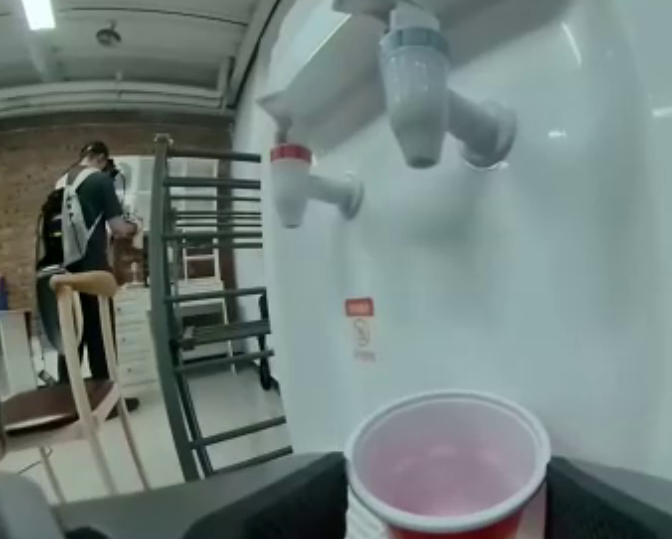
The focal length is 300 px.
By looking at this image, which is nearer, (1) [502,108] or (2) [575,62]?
(2) [575,62]

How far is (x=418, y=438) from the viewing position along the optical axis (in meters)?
0.09

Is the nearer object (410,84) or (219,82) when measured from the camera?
(410,84)

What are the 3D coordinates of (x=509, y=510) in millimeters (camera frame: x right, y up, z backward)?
(36, -57, -48)

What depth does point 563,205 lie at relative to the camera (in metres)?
0.09

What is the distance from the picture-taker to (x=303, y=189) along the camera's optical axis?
0.19m

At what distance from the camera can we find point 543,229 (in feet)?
0.31

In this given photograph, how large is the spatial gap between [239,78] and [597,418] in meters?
3.59

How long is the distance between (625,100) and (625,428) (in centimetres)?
11.9

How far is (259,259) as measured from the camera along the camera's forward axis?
218.7 cm

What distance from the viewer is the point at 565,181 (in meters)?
0.09

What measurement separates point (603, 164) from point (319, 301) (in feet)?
0.69

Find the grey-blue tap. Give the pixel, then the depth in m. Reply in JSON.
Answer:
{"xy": [416, 74], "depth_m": 0.088}

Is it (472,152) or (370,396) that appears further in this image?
(370,396)

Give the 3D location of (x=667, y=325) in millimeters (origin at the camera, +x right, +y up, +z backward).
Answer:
(100, -14, -54)

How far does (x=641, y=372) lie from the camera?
60 millimetres

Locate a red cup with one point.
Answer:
[448,500]

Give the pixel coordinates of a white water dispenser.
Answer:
[635, 193]

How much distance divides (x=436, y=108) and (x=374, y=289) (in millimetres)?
117

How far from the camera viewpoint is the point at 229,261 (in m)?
3.10

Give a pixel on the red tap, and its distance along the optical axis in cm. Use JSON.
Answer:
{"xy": [291, 179], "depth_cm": 18.4}
